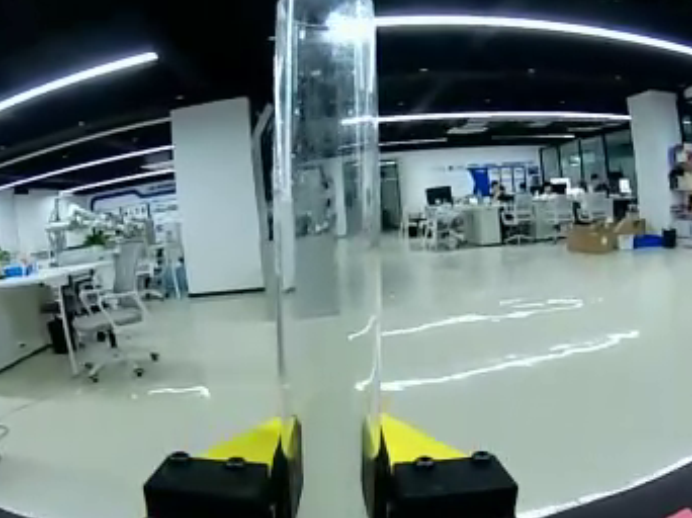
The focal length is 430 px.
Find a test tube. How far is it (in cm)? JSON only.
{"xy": [326, 132], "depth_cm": 8.6}
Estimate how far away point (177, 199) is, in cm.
475.9
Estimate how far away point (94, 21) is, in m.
2.552
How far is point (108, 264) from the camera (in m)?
3.044
